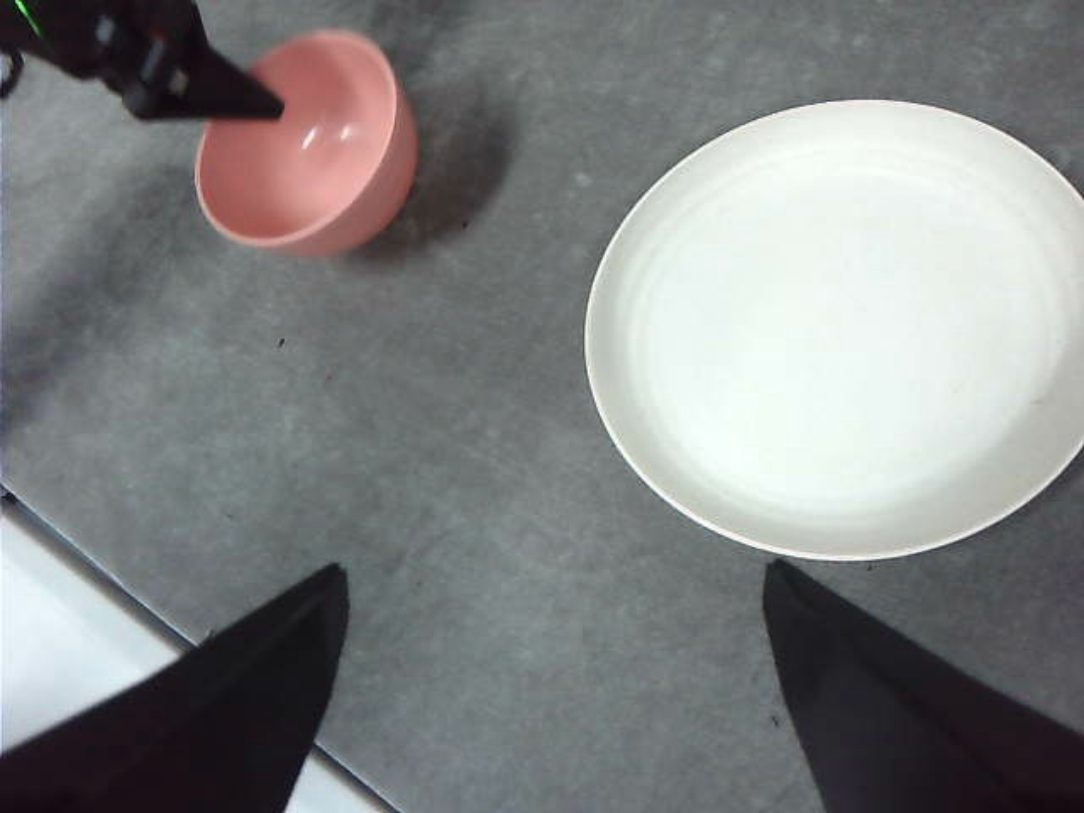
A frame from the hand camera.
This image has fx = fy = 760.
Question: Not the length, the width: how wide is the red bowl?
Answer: 117 mm.

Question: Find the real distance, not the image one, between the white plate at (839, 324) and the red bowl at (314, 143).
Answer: 307 mm.

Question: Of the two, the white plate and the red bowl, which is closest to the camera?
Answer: The white plate.

